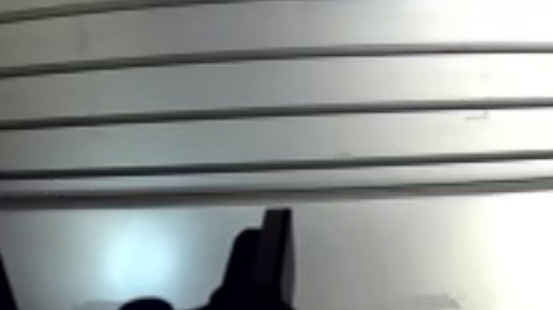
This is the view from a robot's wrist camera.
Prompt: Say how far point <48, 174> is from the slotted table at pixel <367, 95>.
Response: 302 mm

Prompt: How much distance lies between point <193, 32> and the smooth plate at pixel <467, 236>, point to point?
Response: 305 mm

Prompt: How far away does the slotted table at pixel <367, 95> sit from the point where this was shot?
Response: 528 mm

